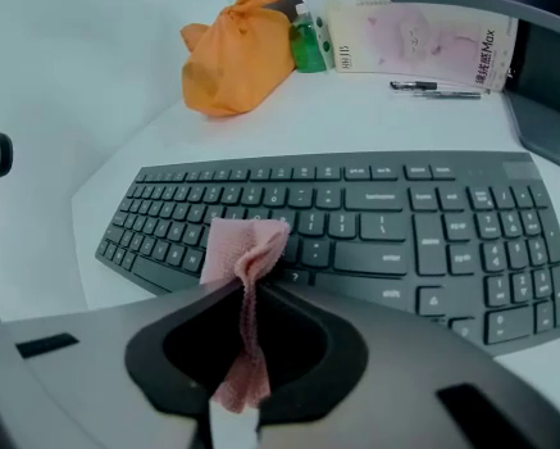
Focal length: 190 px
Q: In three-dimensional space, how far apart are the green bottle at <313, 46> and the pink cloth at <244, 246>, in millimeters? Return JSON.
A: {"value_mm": 362}
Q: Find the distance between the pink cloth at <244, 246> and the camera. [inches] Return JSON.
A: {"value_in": 4.3}
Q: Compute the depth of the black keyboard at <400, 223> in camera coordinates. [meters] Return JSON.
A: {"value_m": 0.109}
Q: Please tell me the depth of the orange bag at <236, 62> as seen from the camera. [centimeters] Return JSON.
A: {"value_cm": 20.4}
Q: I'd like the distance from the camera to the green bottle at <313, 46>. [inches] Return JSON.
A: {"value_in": 10.1}
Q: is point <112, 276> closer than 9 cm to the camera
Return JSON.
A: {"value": false}
